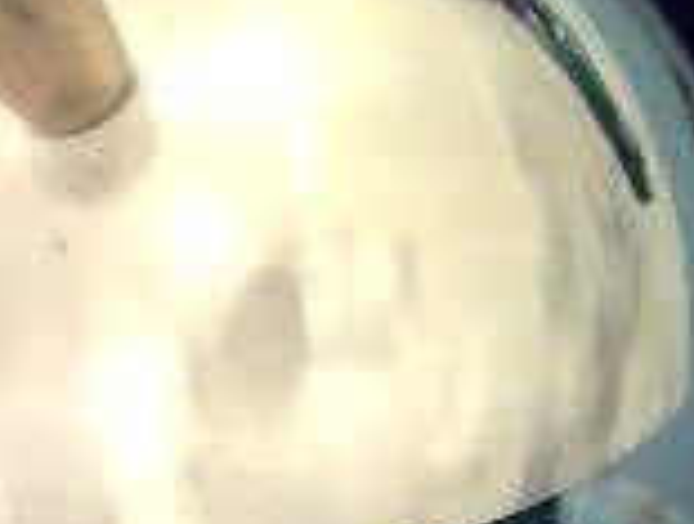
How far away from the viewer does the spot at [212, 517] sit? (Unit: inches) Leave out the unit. 7.8
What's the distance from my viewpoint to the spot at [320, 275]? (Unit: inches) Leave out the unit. 10.0
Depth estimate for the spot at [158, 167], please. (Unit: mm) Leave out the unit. 227
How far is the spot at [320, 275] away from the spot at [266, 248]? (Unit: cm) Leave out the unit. 4.3
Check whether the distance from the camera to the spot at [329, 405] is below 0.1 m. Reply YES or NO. NO
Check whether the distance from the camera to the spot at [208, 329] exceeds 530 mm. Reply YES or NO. NO
